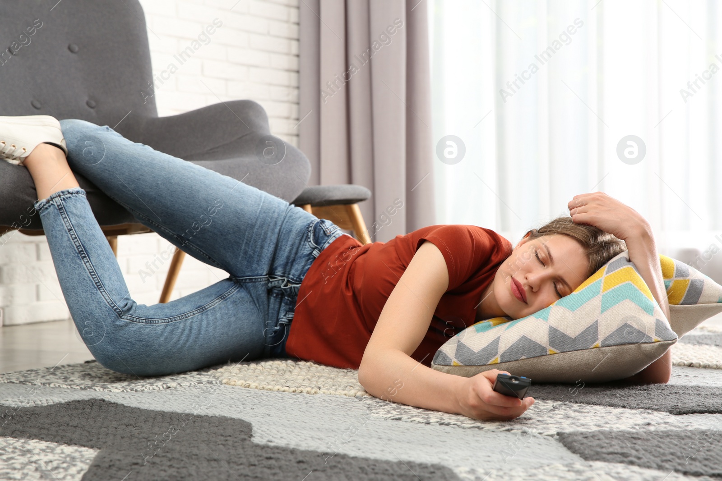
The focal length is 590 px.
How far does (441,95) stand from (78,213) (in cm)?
180

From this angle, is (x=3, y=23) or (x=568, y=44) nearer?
(x=3, y=23)

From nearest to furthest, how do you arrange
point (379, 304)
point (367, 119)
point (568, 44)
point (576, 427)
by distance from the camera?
point (576, 427) < point (379, 304) < point (568, 44) < point (367, 119)

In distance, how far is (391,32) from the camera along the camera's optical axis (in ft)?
8.08

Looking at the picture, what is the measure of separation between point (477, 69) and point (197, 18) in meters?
1.16

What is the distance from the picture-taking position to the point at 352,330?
981 millimetres

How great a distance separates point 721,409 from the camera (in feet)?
2.40

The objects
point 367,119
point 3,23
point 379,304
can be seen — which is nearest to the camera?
point 379,304

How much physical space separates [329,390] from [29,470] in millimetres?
395

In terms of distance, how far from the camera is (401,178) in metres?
2.47

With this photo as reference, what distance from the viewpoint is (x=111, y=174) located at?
1.05 metres

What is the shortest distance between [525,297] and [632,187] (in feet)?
4.73

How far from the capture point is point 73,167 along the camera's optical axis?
1.06m

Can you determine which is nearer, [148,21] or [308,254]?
[308,254]

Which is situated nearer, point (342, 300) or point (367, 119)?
point (342, 300)

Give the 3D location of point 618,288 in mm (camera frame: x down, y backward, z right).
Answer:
(64, -786, 343)

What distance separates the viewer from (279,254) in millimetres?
1062

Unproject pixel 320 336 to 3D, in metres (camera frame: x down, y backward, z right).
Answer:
(0.17, -1.03, -0.07)

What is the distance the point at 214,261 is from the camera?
1104mm

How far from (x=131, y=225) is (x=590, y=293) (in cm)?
95

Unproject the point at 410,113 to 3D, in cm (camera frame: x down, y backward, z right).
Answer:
(-54, -249, 21)

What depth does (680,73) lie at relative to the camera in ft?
6.58

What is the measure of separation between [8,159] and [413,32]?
1.84m
